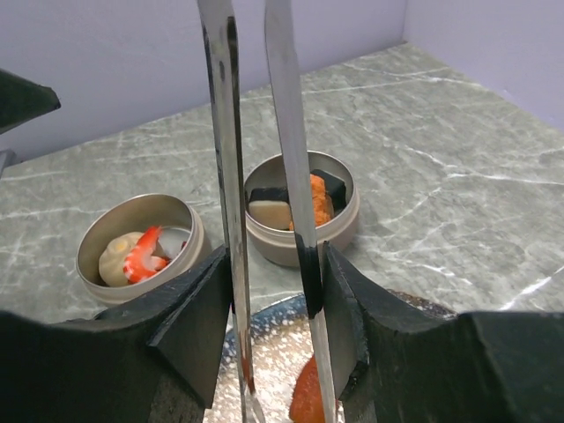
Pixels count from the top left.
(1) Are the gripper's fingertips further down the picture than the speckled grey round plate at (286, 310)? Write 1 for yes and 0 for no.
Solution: 0.
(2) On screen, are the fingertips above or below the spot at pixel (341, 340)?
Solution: The fingertips appear above the spot at pixel (341, 340) in the photo.
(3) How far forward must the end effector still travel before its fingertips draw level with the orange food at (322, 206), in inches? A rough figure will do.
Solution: Approximately 5 in.
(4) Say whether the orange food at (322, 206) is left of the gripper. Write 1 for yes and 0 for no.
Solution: 0
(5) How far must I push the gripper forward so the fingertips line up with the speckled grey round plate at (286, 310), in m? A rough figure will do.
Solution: Still 0.04 m.
